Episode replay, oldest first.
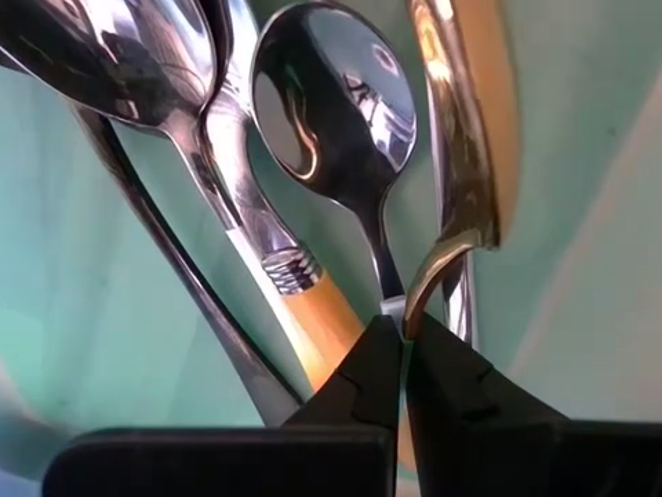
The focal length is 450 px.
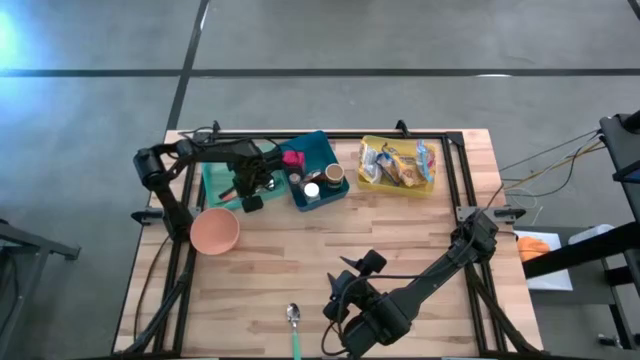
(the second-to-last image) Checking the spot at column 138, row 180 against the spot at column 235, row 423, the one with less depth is the spot at column 138, row 180.
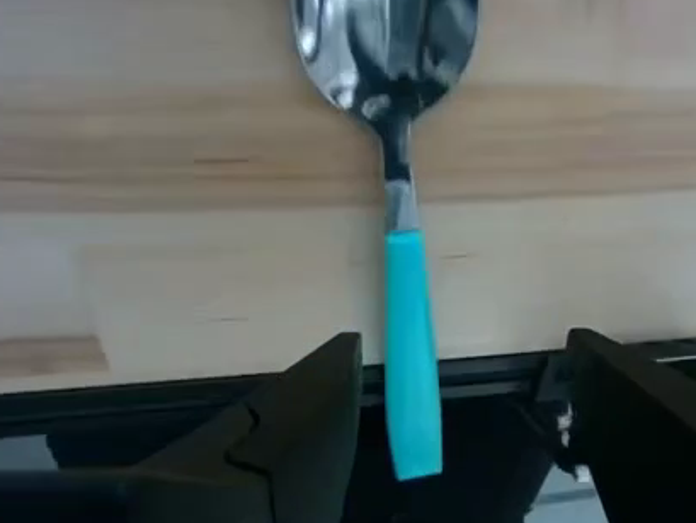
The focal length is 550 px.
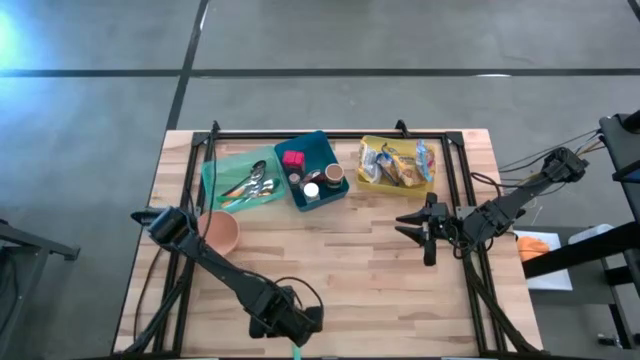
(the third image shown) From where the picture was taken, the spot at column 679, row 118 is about 143 millimeters away.
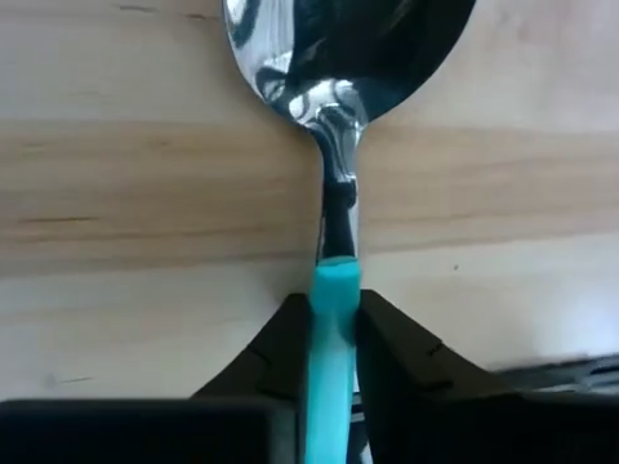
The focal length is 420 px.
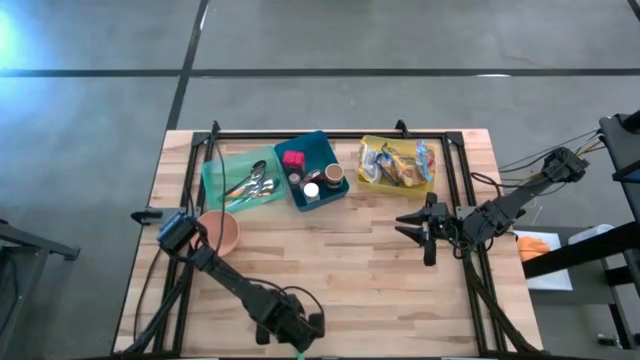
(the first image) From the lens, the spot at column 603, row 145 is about 86 millimeters away.
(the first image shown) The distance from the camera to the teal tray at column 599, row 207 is 94 millimeters.
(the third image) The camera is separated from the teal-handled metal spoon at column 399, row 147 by 137 millimeters.
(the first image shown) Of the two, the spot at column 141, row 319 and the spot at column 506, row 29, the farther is the spot at column 141, row 319.
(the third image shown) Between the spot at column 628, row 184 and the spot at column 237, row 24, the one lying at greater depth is the spot at column 628, row 184.
